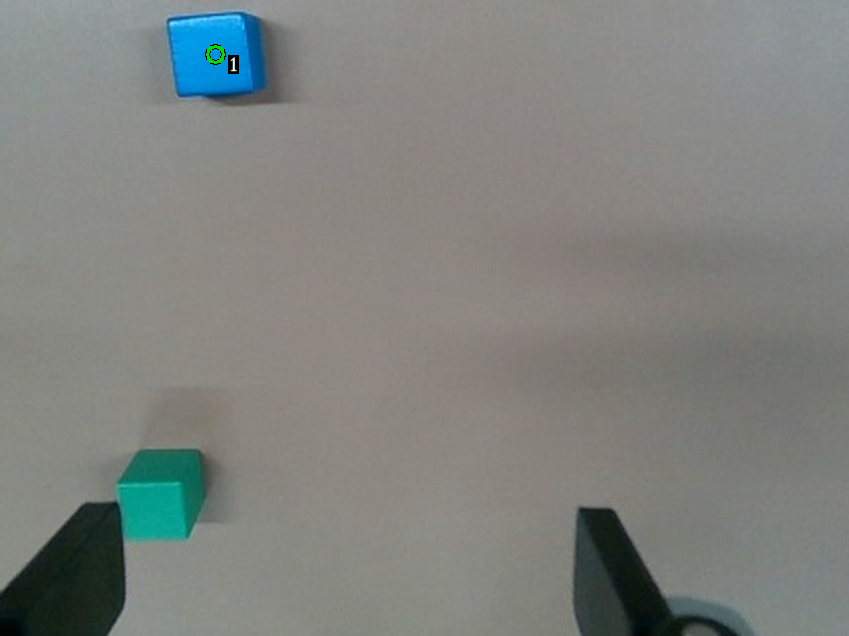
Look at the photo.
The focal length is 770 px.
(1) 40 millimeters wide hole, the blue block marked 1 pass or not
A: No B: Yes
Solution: A
